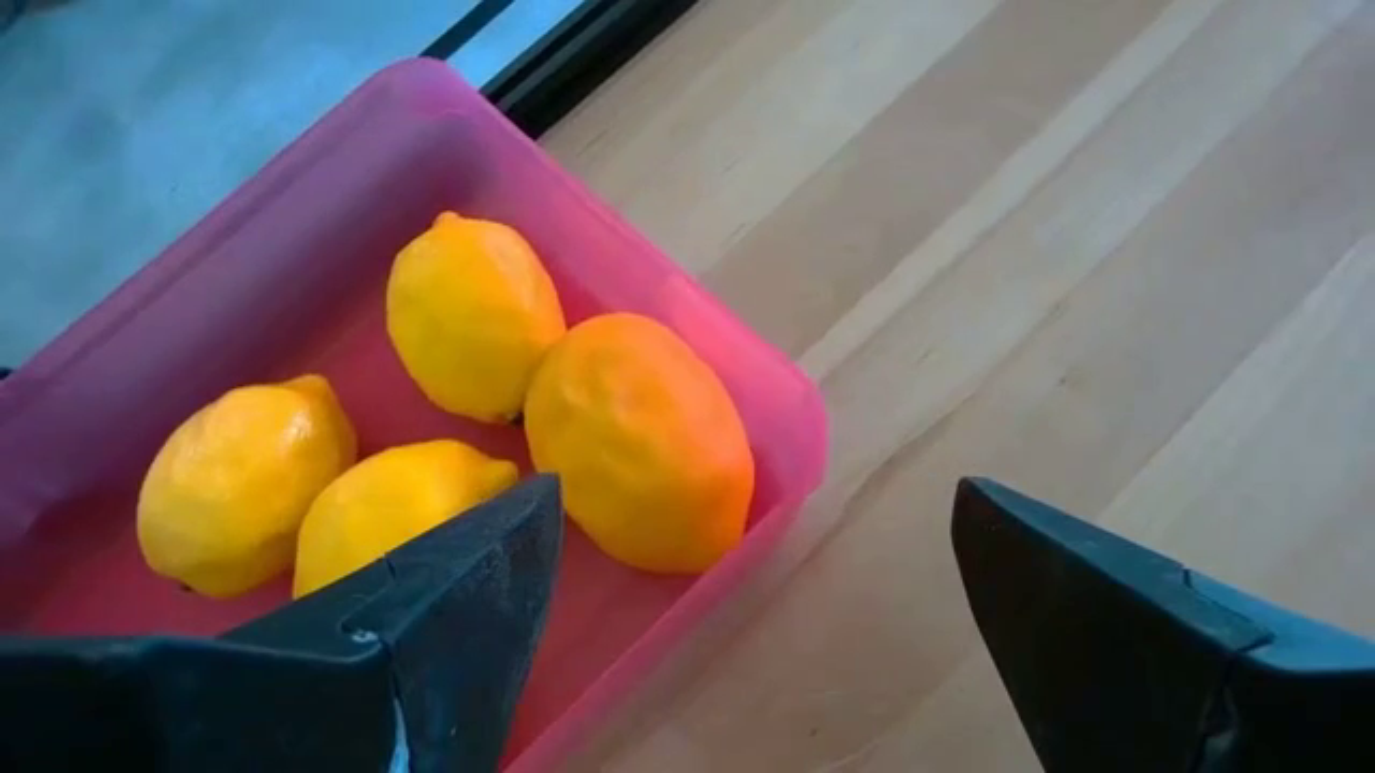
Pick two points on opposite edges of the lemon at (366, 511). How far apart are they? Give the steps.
Actual size ≈ 5.4 cm
Edge pixels: (297, 549), (478, 451)
Size in the image = √((478 − 297)² + (549 − 451)²) = 206 px
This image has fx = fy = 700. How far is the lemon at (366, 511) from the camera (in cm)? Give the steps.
Depth = focal length × actual size ÷ size in the image = 700 × 5.4 ÷ 206 = 18.3 cm
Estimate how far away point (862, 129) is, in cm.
25.1
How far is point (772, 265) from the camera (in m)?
0.240
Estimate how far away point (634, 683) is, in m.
0.200
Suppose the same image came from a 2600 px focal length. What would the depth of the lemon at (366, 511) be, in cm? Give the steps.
Depth = focal length × actual size ÷ size in the image = 2600 × 5.4 ÷ 206 = 68.2 cm
